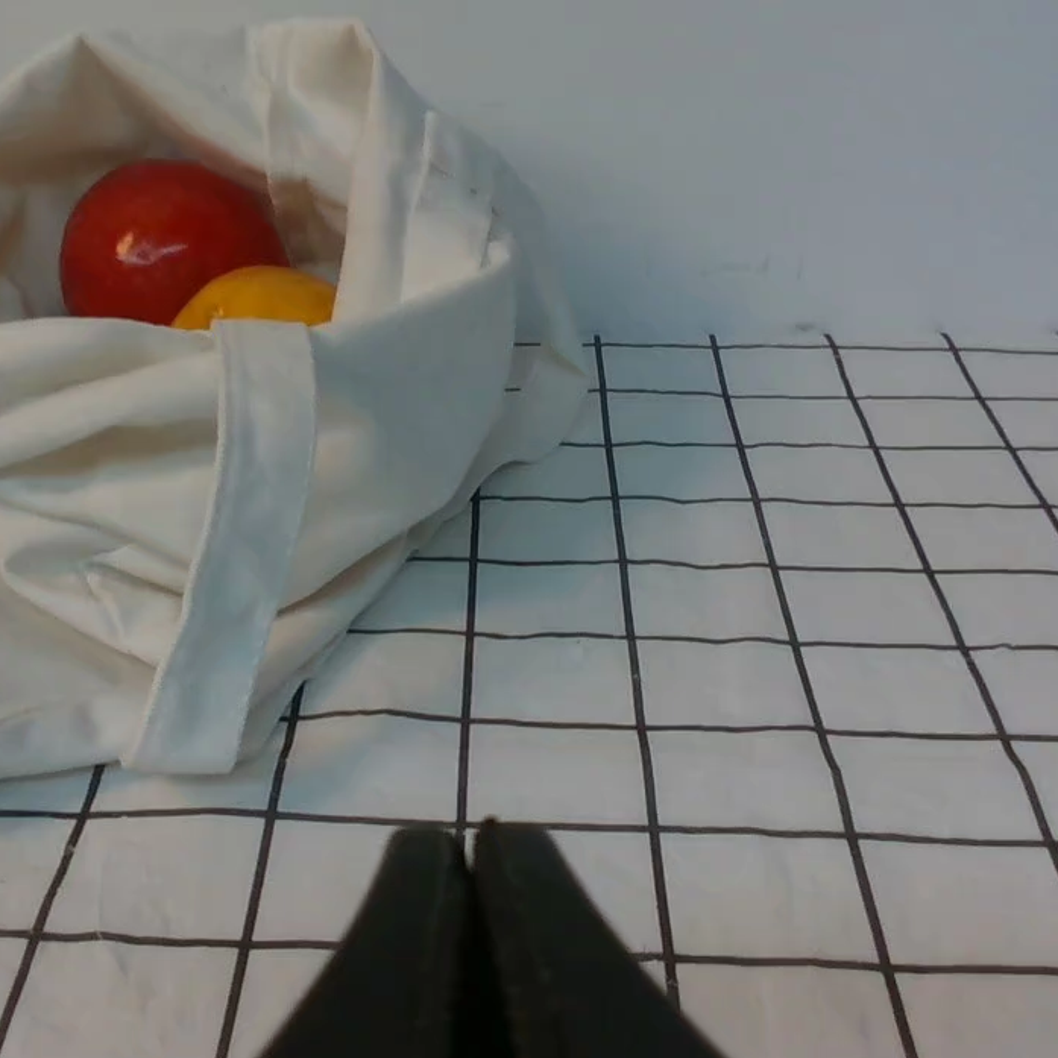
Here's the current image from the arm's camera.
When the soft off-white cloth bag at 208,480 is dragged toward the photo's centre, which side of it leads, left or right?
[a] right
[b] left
[a]
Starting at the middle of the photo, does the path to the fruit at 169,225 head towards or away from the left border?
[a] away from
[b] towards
[b]
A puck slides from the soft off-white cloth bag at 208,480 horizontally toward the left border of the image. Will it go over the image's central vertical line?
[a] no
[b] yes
[a]
